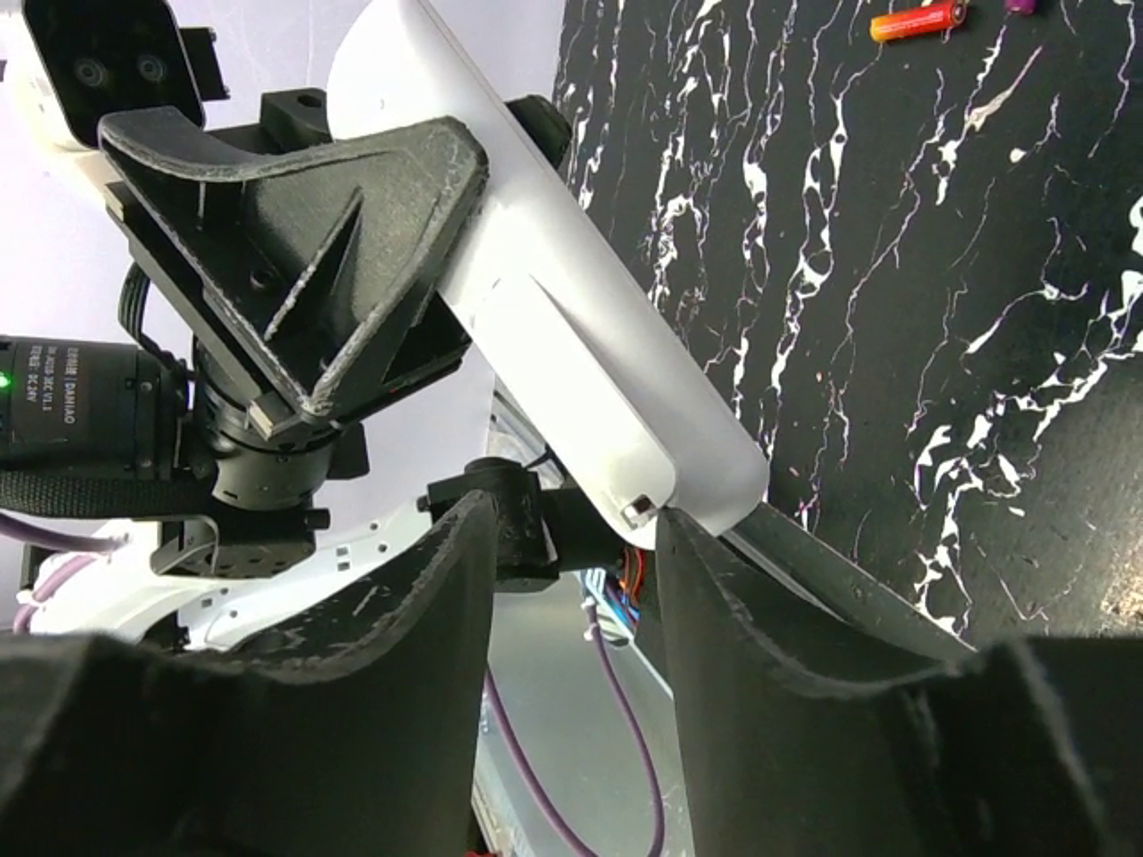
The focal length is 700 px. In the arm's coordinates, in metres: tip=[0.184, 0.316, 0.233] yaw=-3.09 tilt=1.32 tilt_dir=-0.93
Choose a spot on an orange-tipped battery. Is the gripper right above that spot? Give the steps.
Orange-tipped battery: pixel (899, 25)
Where the gripper would land: (1140, 505)
Gap right in the image: about -0.072 m
Gap up in the image: about 0.213 m
Image right, in the arm's axes = (cos(yaw), sin(yaw)) = (cos(-3.09), sin(-3.09)) = (-0.999, -0.052)
Image up, in the arm's axes = (-sin(yaw), cos(yaw)) = (0.052, -0.999)
Move = gap right * image right + gap up * image up = -0.072 * (-0.999, -0.052) + 0.213 * (0.052, -0.999) = (0.083, -0.209) m
New position = tip + move = (0.184, 0.316) + (0.083, -0.209) = (0.267, 0.107) m
Distance to move = sqrt(0.083^2 + (-0.209)^2) = 0.225 m
Lined up (within 0.02 m)? 0.225 >= 0.02, so no
